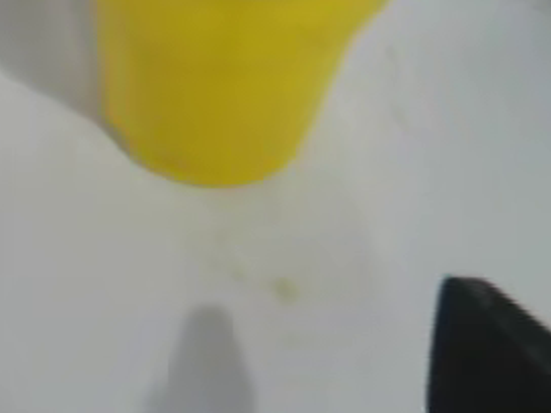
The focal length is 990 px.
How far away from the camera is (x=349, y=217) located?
0.692ft

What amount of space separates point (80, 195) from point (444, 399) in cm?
10.4

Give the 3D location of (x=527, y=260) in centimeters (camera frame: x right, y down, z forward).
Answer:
(5.0, 1.0, 21.2)

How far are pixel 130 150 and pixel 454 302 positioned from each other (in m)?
0.109

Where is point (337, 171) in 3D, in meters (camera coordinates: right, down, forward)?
(0.013, -0.008, 0.217)

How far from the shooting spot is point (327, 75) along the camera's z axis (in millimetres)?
184

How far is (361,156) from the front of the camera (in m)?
0.220

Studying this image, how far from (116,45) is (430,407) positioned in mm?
88

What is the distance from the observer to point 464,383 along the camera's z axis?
0.372 feet

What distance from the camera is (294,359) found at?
19.3 cm

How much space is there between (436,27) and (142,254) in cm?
9.4

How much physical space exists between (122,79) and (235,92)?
2.7cm

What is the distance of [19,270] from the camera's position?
19.3 cm

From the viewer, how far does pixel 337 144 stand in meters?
0.220

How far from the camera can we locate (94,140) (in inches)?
8.30

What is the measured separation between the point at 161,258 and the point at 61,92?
1.81 inches

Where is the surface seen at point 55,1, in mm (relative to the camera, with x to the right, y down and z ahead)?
(-52, -48, 229)

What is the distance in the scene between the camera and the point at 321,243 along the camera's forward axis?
8.14 inches
